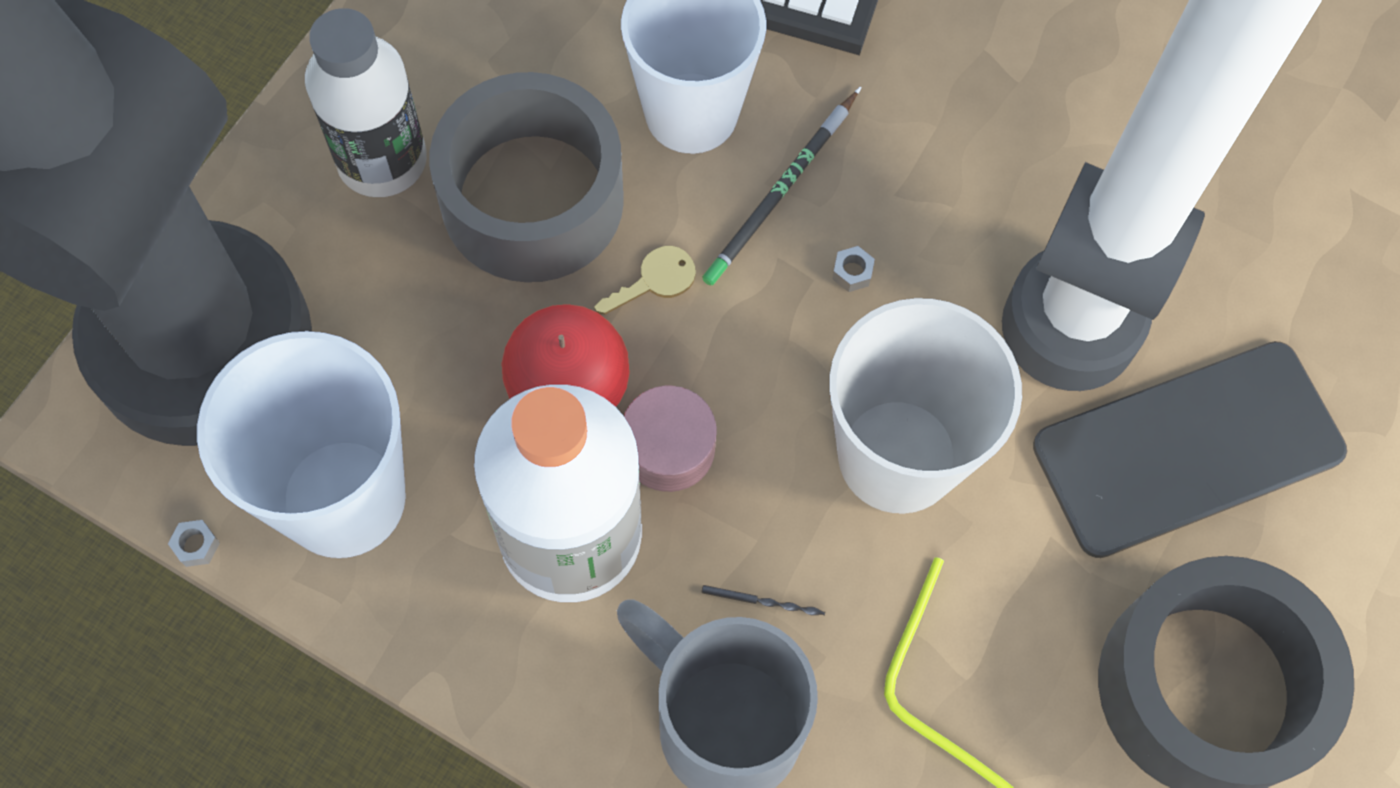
From the camera's point of view, is pixel 800,650 or the phone @ 1188,448 farther away?
A: pixel 800,650
B: the phone @ 1188,448
=> B
How far is pixel 720,662 from me, looking through this camera?
A: 42.1 cm
B: 78.4 cm
=> B
Estimate the distance from the camera to the key @ 656,278.
A: 357.0 cm
B: 727.7 cm
C: 85.9 cm
D: 175.1 cm
=> C
What's the length of the vector from the phone @ 1188,448 to the key @ 656,278?
A: 28.0 cm
B: 14.4 cm
C: 54.5 cm
D: 106.1 cm
=> A
How far into the scene is the nut @ 858,259, counting from the camera?
A: 86.3 cm
B: 125.7 cm
=> A
Which has the larger depth value, pixel 365,737 or pixel 972,681?
A: pixel 972,681
B: pixel 365,737
=> B
distance from the nut @ 858,259 to pixel 326,104?
A: 16.2 cm
B: 27.8 cm
C: 47.7 cm
D: 82.1 cm
=> B
